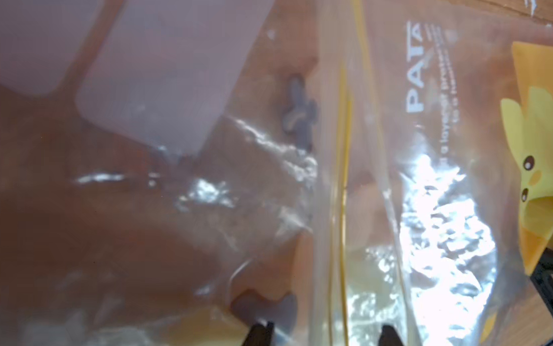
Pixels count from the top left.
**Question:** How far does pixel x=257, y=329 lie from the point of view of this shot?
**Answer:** Looks like 9.4 cm.

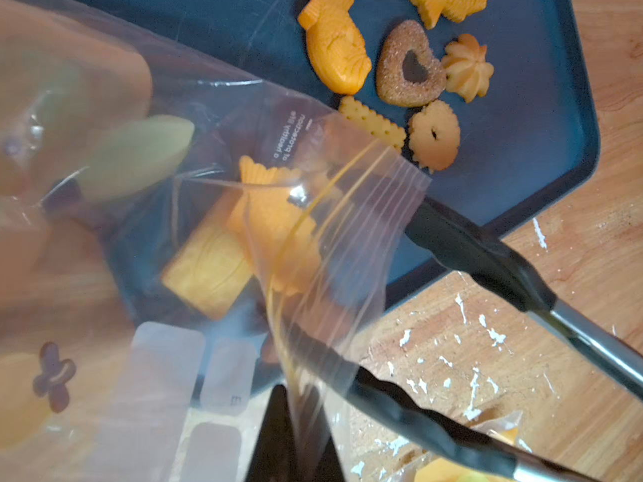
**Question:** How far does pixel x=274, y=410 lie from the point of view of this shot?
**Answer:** Looks like 8.5 cm.

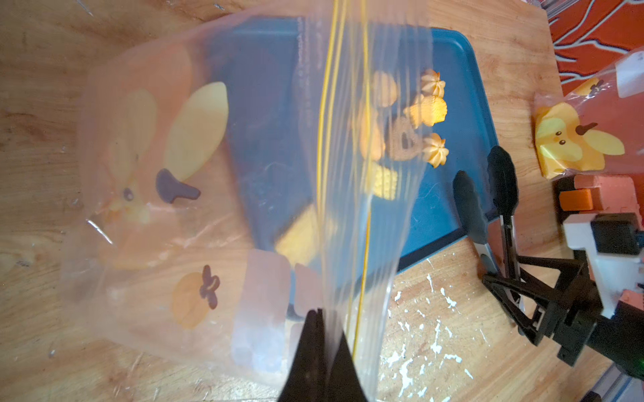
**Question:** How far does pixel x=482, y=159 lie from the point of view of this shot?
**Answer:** Looks like 34.8 cm.

